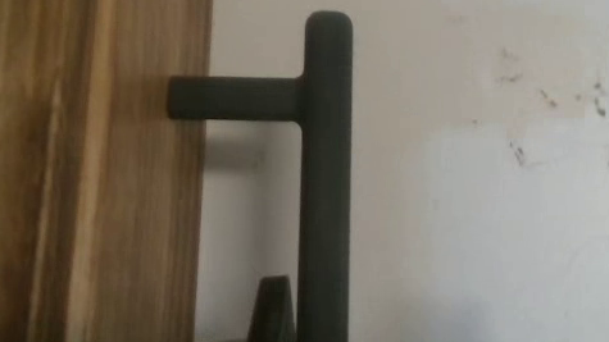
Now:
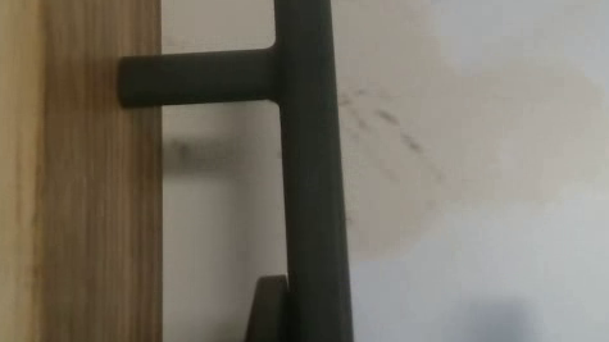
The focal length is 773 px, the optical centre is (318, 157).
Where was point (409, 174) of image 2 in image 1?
out of view
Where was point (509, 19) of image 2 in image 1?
out of view
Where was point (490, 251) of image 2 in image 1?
out of view
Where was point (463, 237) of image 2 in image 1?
out of view
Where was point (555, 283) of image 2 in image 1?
out of view
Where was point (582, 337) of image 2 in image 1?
out of view
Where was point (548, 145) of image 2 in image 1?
out of view
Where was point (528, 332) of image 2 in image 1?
out of view
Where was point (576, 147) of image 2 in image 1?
out of view
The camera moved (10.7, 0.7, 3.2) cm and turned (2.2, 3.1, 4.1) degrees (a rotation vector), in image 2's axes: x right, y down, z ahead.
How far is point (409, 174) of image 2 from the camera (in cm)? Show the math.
Same point in image 1: out of view, so can't triangulate
Depth ≈ 26.4 cm
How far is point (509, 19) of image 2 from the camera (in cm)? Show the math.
Same point in image 1: out of view, so can't triangulate
Depth ≈ 27.6 cm
